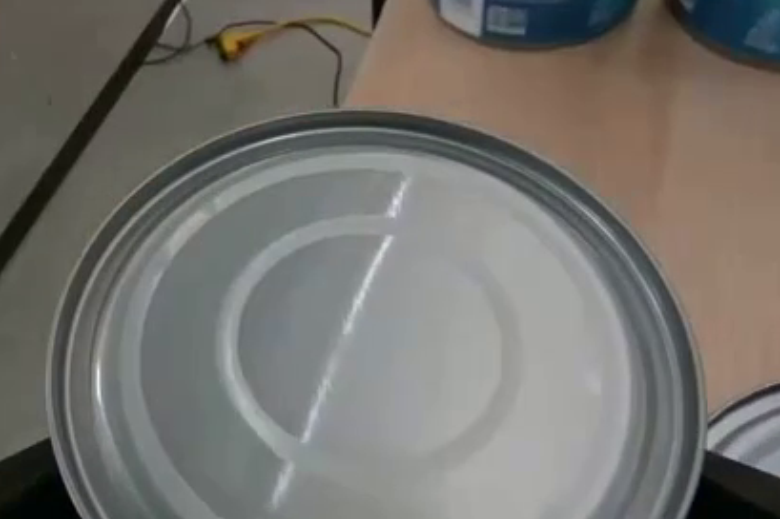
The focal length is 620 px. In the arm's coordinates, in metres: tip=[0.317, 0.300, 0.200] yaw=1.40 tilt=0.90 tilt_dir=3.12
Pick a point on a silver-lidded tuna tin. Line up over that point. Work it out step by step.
Silver-lidded tuna tin: at (378, 411)
Spot straight below the gripper: (358, 441)
Offset right in the image ≈ 0.006 m
Offset up in the image ≈ -0.008 m (measured parallel to the ground, though from here the point appears above the landing spot)
Image right, in the arm's axes = (cos(yaw), sin(yaw)) = (cos(1.40), sin(1.40)) = (0.170, 0.985)
Image up, in the arm's axes = (-sin(yaw), cos(yaw)) = (-0.985, 0.170)
Move = offset right · image right + offset up · image up = 0.006 · (0.170, 0.985) + (-0.008) · (-0.985, 0.170) = (0.009, 0.005) m
Goal = tip + move = (0.317, 0.300) + (0.009, 0.005) = (0.326, 0.305) m
Length of the move = √(0.009² + 0.005²) = 0.010 m
Lined up to begin with (within 0.02 m)? 0.010 < 0.02, so yes
